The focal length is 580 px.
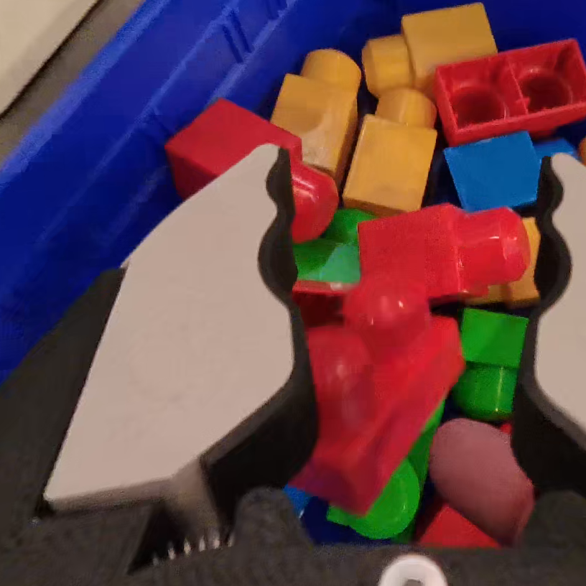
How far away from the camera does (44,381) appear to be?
0.084 metres

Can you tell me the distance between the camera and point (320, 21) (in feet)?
0.821

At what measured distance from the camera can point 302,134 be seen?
0.234m

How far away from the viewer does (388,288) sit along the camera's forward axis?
0.564 feet

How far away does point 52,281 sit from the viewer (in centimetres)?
21.0
